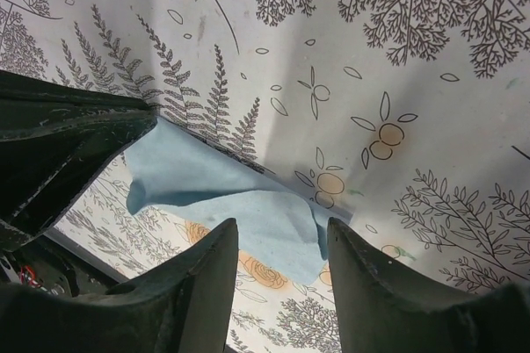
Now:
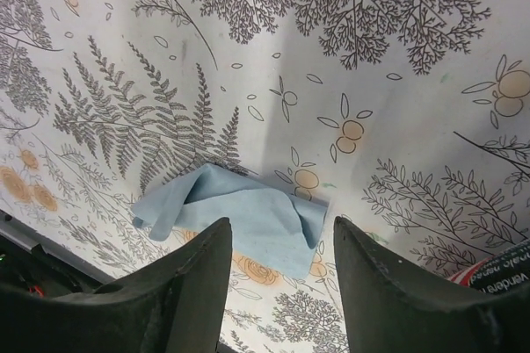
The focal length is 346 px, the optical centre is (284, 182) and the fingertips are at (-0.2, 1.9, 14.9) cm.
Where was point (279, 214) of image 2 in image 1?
[293, 220]
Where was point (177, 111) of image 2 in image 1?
[188, 97]
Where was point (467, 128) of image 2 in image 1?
[529, 143]
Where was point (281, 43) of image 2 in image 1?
[317, 28]
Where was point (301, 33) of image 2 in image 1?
[342, 18]
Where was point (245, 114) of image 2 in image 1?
[267, 106]
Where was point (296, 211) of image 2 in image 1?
[313, 219]
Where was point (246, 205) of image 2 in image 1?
[258, 206]
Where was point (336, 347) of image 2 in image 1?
out of view
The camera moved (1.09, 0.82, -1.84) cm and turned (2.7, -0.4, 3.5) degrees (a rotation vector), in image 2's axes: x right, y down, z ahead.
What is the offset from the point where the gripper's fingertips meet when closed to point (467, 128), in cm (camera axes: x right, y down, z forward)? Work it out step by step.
In image 1: (529, 143)
Lens distortion: small
Without the rotation = (529, 143) rotated by (-2.7, 0.4, -3.5) degrees = (529, 144)
Parallax in x = 529 − 467 = 62 px
Pixels from centre = 529 − 284 = 245 px
Depth = (focal length × move right − pixels from centre × move ahead) ÷ parallax = (346 × 1.09 − 245 × (-1.84)) ÷ 62 = (377.14 − (-450.8)) ÷ 62 = 827.94 ÷ 62 = 13.4 cm
Right of the camera = (x − centre x) × depth ÷ focal length = (467 − 284) × 13.4 ÷ 346 = 7.1 cm
Down from the camera = (y − centre y) × depth ÷ focal length = (128 − 182) × 13.4 ÷ 346 = -2.1 cm
From the fingertips = (right, down, depth) − fingertips = (7.1, -2.1, 13.4) − (-0.2, 1.9, 14.9) = (7.3, -4.0, -1.5) cm
Between the fingers? no
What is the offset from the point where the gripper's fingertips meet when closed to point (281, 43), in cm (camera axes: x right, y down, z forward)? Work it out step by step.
In image 1: (317, 28)
Lens distortion: small
Without the rotation = (317, 28) rotated by (-2.7, 0.4, -3.5) degrees = (310, 45)
Parallax in x = 310 − 281 = 29 px
Pixels from centre = 310 − 284 = 26 px
Depth = (focal length × move right − pixels from centre × move ahead) ÷ parallax = (346 × 1.09 − 26 × (-1.84)) ÷ 29 = (377.14 − (-47.84)) ÷ 29 = 424.98 ÷ 29 = 14.7 cm
Right of the camera = (x − centre x) × depth ÷ focal length = (281 − 284) × 14.7 ÷ 346 = -0.1 cm
Down from the camera = (y − centre y) × depth ÷ focal length = (43 − 182) × 14.7 ÷ 346 = -5.9 cm
From the fingertips = (right, down, depth) − fingertips = (-0.1, -5.9, 14.7) − (-0.2, 1.9, 14.9) = (0.1, -7.8, -0.2) cm
Between the fingers? no
